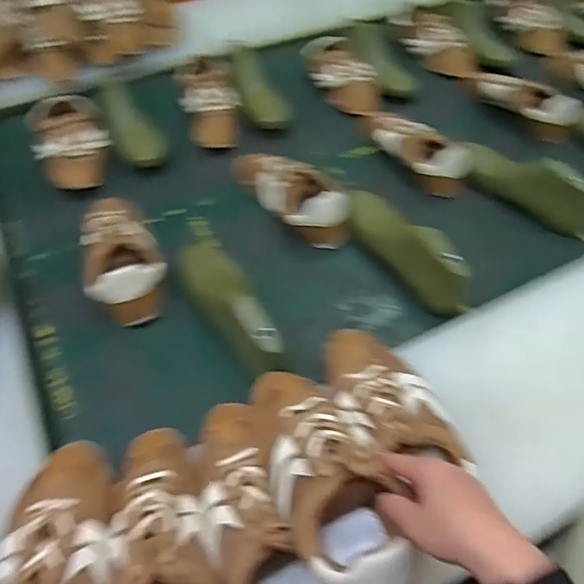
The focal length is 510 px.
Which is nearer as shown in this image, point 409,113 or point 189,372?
point 189,372

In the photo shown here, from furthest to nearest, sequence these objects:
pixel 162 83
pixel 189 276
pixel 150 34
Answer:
1. pixel 150 34
2. pixel 162 83
3. pixel 189 276

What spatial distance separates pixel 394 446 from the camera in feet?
1.675

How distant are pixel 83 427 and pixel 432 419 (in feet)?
1.399

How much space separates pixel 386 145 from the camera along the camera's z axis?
3.034 feet

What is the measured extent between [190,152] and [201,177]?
0.060 meters

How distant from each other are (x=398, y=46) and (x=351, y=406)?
92.2cm

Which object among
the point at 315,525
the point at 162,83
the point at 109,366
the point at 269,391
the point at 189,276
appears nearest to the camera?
the point at 315,525

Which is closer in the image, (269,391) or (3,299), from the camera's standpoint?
(269,391)

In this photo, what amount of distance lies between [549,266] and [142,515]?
2.048 feet

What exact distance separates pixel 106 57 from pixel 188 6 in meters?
0.210

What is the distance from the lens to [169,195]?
918 millimetres

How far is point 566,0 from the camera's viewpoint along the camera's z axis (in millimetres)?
1308

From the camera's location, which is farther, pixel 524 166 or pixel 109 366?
pixel 524 166

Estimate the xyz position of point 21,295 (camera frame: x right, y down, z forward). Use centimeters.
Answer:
(-38.5, 0.6, 73.2)

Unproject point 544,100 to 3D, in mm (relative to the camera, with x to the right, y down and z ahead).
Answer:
(480, -364, 977)

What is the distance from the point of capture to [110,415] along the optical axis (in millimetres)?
673

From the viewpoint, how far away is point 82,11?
1067 mm

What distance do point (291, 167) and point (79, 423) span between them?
48.9 centimetres

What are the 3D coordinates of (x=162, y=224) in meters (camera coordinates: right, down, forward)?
(-0.210, -0.110, 0.833)

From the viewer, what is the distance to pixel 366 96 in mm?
1037

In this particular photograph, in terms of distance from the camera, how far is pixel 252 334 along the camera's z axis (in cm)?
61.9

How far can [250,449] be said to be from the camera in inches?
20.53
